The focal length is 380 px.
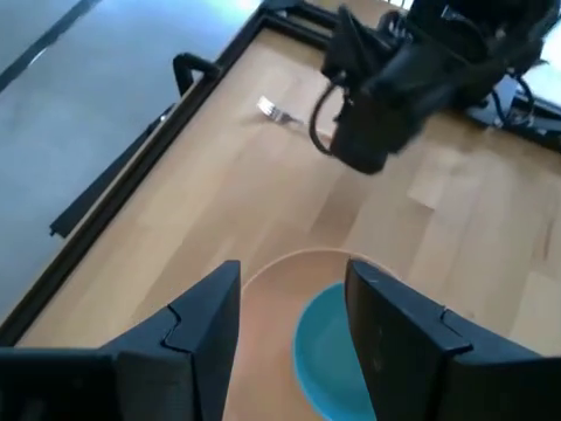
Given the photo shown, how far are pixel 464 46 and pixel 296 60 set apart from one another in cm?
41.0

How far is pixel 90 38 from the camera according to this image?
5.486 ft

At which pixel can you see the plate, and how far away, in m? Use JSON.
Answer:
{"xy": [275, 291], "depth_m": 0.475}

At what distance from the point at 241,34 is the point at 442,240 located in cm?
47.2

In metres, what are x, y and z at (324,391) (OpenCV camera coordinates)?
(0.047, 0.197, 0.411)

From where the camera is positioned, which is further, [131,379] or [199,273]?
[199,273]

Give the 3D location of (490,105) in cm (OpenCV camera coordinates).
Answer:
(34.1, -17.0, 63.3)

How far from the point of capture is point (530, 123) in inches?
24.53

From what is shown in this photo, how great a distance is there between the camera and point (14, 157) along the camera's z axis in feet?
4.56

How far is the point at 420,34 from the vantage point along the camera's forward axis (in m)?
0.30

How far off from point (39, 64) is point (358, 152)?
174.5cm

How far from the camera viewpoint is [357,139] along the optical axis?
373 mm

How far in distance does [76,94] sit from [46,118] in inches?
6.39

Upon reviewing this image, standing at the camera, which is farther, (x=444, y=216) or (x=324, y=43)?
(x=324, y=43)

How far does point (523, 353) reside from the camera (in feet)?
0.20

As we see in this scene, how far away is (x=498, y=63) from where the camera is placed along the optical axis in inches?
11.52

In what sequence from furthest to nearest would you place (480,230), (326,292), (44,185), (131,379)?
(44,185), (480,230), (326,292), (131,379)

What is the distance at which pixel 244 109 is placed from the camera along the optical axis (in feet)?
1.99
